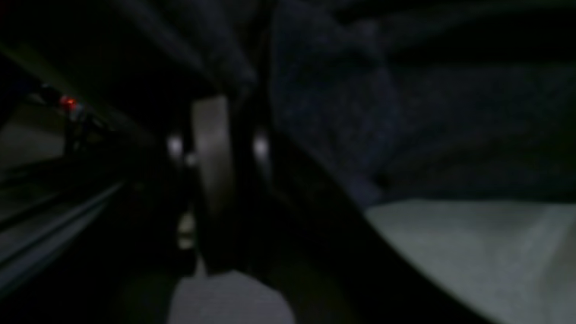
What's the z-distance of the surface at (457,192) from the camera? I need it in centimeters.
About 17.5 centimetres
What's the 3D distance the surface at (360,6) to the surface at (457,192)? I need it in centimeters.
About 8.2 centimetres
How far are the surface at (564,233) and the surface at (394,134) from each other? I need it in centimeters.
About 9.0 centimetres
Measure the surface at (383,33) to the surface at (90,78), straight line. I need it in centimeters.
About 11.6 centimetres
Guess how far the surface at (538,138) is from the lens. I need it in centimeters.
About 17.5 centimetres
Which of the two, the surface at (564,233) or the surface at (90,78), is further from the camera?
The surface at (564,233)
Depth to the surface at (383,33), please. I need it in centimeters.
About 16.6 centimetres
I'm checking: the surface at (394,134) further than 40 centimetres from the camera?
Nope
